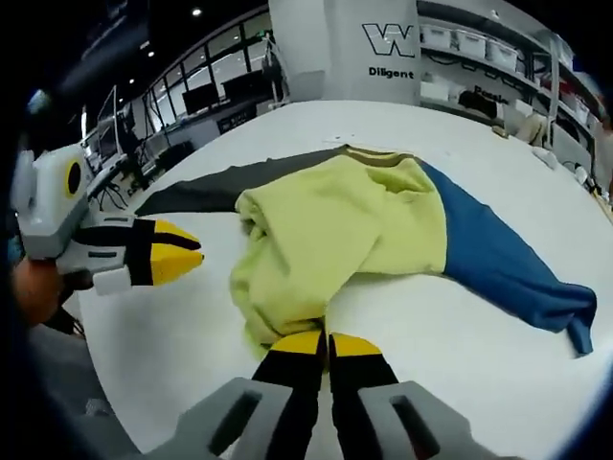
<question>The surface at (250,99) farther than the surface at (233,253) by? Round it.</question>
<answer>around 64 in</answer>
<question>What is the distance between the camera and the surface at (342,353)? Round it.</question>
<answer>around 3 in</answer>
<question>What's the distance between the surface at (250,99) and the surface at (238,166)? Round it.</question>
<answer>around 86 in</answer>
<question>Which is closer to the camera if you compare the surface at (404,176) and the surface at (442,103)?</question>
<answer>the surface at (404,176)</answer>
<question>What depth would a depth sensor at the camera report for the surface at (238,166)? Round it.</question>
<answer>around 14 in</answer>
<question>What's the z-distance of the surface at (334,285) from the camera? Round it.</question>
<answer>around 5 in</answer>
